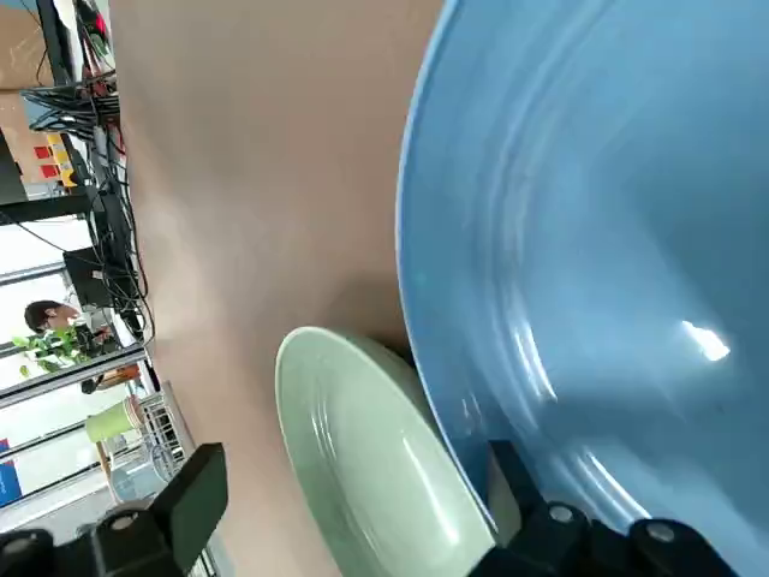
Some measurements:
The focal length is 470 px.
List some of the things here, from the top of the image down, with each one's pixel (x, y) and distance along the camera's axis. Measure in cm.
black computer monitor: [85, 269]; 102.0 cm
green bowl: [376, 477]; 26.8 cm

